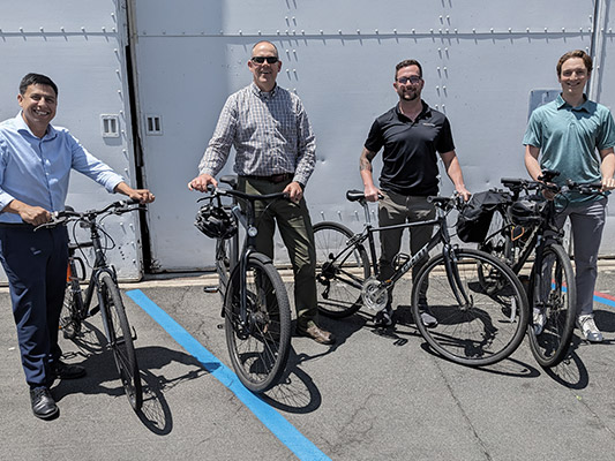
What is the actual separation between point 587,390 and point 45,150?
360 centimetres

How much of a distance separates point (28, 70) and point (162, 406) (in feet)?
11.4

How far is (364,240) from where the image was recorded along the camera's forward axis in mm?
4589

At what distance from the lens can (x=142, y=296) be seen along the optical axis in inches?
213

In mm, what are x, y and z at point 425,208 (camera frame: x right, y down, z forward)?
(880, -168, 4392)

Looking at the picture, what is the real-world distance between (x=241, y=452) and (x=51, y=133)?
2.13 metres

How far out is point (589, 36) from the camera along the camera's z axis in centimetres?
580

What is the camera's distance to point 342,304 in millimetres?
4874

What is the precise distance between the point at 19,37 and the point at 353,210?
137 inches

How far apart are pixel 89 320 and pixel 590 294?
3857 millimetres

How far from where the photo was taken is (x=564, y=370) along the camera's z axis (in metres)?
3.89

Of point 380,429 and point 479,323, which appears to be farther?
point 479,323

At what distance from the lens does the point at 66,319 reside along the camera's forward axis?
13.7 feet

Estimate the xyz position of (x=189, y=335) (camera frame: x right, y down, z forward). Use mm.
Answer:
(-911, 817, 4550)

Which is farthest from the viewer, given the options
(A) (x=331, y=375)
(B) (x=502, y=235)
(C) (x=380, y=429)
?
(B) (x=502, y=235)

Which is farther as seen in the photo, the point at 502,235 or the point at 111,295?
the point at 502,235

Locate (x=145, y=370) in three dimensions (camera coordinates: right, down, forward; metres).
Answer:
(-1.09, 0.95, 3.97)

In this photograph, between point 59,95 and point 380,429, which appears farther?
point 59,95

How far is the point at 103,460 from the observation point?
302cm

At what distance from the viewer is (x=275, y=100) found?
407cm

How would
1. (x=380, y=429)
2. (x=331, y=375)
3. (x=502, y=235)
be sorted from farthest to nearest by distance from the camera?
(x=502, y=235)
(x=331, y=375)
(x=380, y=429)

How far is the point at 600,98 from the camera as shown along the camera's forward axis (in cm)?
593

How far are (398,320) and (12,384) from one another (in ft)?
9.29
